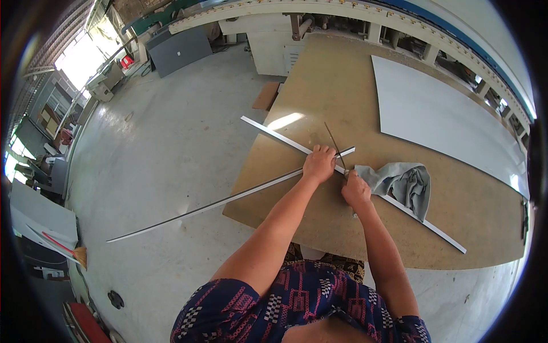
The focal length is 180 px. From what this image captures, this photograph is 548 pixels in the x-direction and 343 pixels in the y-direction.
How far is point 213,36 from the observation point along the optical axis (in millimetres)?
2471

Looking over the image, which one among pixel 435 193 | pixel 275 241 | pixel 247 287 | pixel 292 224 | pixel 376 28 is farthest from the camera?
pixel 376 28

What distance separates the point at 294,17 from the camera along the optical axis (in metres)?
0.729

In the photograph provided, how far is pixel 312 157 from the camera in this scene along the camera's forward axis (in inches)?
19.58

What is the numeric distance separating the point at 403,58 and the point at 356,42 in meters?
0.360

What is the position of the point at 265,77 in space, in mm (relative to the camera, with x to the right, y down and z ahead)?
(-102, -934, 1767)

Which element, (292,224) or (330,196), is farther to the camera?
(330,196)

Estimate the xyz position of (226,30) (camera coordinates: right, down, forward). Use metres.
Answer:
(-0.416, -1.146, 1.154)

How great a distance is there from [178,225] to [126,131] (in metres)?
2.039

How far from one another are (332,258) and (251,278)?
39.0 centimetres

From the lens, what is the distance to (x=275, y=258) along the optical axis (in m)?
0.252

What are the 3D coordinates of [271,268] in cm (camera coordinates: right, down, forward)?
(-0.6, 15.9, 23.1)

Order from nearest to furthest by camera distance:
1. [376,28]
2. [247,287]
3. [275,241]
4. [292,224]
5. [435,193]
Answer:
[247,287] < [275,241] < [292,224] < [435,193] < [376,28]

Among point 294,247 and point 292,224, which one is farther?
point 294,247

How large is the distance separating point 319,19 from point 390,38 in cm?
57.2

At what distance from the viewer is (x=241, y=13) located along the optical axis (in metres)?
0.778

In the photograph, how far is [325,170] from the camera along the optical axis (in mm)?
470

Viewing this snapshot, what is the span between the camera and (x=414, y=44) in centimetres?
92.2

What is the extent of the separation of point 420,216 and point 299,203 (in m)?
0.420

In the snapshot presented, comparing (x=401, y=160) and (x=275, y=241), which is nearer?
(x=275, y=241)

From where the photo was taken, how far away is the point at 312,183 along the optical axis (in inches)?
17.61

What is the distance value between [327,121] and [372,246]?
1.480ft

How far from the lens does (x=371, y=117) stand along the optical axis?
589 millimetres
